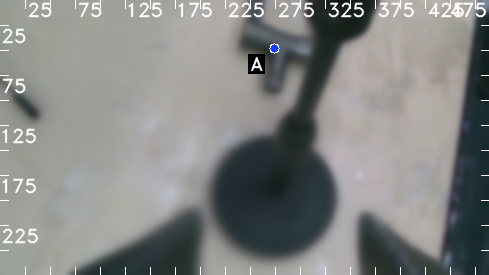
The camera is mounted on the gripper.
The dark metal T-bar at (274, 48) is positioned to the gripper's left.
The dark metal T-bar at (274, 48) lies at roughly 15.4 inches from the camera.
